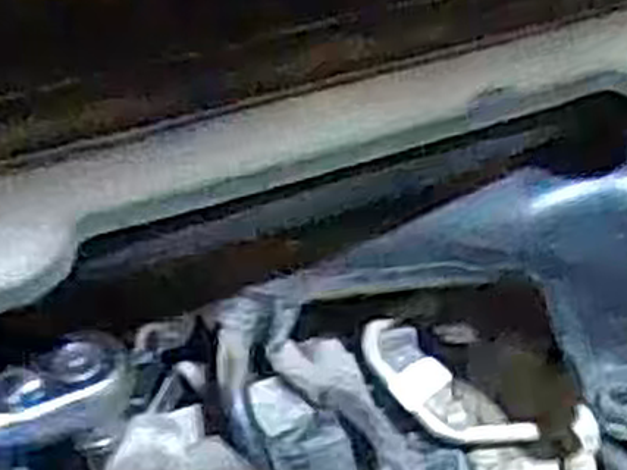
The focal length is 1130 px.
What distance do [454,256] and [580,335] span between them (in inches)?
2.41

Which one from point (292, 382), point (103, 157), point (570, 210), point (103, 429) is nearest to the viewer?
point (103, 157)

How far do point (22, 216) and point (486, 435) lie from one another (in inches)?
11.02

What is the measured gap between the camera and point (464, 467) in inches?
21.69

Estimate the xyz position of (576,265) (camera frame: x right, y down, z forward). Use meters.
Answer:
(0.105, 0.012, 0.446)

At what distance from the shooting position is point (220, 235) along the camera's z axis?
14.25 inches

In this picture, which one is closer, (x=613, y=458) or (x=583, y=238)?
(x=583, y=238)

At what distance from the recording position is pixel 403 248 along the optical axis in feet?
1.469

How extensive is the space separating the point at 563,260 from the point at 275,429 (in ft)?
0.503

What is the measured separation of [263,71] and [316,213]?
0.050 m

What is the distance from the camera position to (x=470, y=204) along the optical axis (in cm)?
44.2

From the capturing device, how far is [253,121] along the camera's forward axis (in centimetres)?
36.2

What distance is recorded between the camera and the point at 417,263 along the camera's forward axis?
0.449 meters

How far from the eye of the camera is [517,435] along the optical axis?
0.524m

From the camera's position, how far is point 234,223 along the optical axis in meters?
0.363

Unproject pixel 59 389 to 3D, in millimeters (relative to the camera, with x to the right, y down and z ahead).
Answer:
(-80, 49, 360)

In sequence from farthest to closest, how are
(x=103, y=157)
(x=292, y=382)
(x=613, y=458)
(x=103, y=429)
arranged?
(x=613, y=458), (x=292, y=382), (x=103, y=429), (x=103, y=157)

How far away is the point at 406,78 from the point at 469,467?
0.251 metres

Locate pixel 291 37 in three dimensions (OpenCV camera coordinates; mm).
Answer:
(-7, -64, 368)

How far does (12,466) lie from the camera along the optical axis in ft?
1.376

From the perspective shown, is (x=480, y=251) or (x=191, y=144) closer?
(x=191, y=144)

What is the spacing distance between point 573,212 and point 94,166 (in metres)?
0.195

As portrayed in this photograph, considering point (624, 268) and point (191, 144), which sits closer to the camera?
point (191, 144)
